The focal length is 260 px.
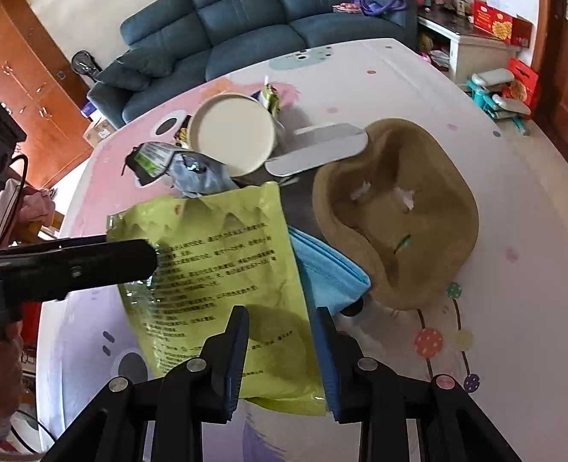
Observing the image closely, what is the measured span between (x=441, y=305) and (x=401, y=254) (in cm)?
5.4

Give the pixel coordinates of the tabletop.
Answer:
(522, 300)

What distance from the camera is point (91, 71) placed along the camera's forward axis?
1.81 m

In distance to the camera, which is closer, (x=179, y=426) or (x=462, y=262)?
(x=179, y=426)

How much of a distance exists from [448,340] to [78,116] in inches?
125.59

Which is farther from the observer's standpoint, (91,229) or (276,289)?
(91,229)

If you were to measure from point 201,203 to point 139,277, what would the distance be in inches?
2.04

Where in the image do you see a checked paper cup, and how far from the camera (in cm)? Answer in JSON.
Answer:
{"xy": [230, 133], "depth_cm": 16.3}

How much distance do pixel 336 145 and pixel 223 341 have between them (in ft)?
0.43

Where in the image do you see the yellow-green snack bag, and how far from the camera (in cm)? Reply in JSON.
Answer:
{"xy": [219, 266], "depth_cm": 13.5}

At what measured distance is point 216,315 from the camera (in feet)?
0.45

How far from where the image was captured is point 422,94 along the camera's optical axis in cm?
30.2

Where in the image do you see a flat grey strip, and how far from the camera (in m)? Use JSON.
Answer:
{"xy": [317, 152], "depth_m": 0.160}

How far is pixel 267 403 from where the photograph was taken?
14.4cm

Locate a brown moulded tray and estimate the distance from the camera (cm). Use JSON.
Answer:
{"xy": [398, 214], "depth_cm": 19.6}

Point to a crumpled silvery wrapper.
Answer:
[198,174]

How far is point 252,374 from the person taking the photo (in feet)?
0.44

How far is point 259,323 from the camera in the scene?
13.5cm

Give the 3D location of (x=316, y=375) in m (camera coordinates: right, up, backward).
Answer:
(0.019, -0.082, -0.133)

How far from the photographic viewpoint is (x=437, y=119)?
26.9cm

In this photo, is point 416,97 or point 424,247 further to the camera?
point 416,97

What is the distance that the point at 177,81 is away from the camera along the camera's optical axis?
4.566 ft

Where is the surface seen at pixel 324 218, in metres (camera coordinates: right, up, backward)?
(0.023, 0.007, -0.150)
